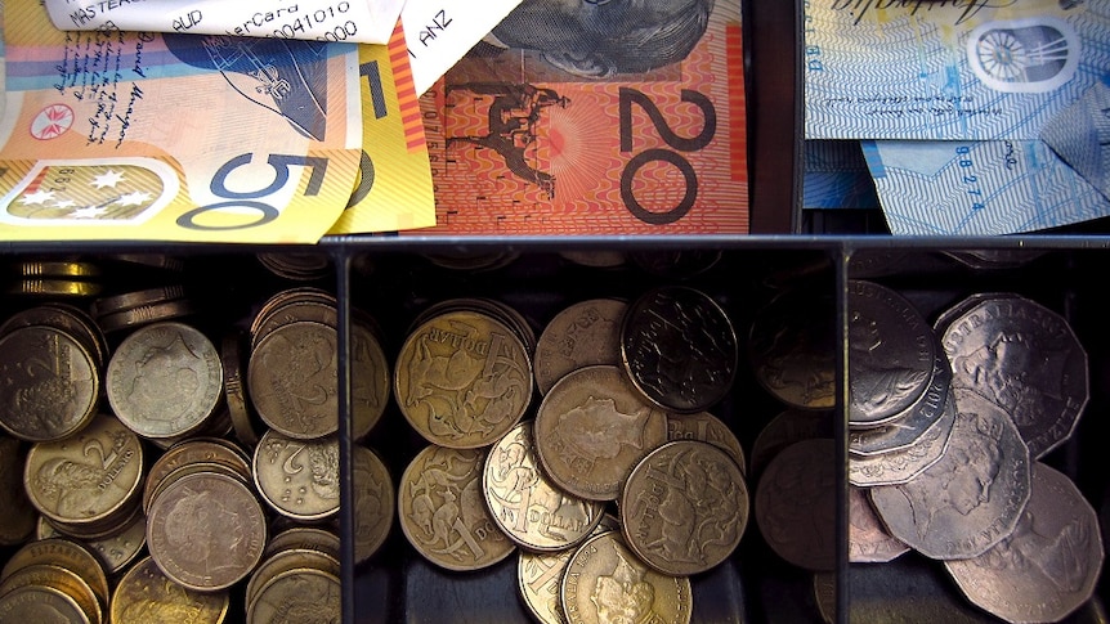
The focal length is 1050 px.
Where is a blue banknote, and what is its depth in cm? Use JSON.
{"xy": [836, 176], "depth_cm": 20.6}
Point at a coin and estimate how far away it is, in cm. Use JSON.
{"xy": [962, 486], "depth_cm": 19.9}
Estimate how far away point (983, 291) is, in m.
0.204
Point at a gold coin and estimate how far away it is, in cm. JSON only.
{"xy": [462, 380], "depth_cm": 19.6}
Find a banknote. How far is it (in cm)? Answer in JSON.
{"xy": [388, 148], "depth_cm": 18.8}
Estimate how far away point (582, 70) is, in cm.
20.5
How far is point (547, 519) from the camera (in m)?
0.195
